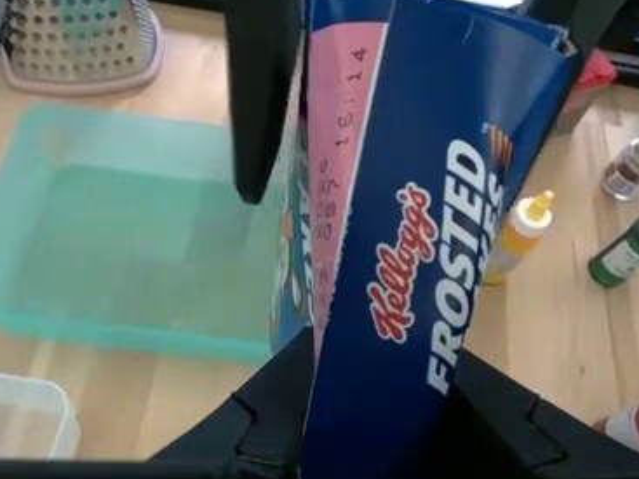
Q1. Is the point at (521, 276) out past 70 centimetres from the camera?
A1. no

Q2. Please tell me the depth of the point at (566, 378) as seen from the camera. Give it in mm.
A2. ~469 millimetres

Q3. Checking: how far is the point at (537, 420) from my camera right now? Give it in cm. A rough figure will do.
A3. ~7 centimetres

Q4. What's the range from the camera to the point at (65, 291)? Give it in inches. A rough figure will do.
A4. ~18 inches

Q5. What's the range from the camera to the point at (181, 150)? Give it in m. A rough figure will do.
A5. ~0.53 metres

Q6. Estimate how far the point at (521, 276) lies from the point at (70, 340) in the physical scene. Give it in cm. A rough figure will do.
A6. ~39 centimetres

